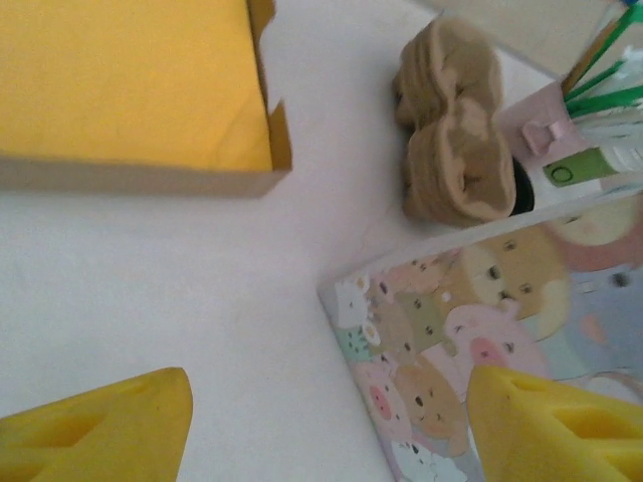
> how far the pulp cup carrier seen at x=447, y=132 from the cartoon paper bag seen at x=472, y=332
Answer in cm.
24.3
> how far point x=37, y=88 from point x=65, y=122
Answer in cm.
2.6
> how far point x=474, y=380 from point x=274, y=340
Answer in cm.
24.2
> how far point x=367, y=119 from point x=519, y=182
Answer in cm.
21.8
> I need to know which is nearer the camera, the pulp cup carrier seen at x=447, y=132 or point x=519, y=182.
pulp cup carrier seen at x=447, y=132
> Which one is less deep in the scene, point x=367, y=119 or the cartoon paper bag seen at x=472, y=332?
cartoon paper bag seen at x=472, y=332
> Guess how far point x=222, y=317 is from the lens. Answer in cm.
29.9
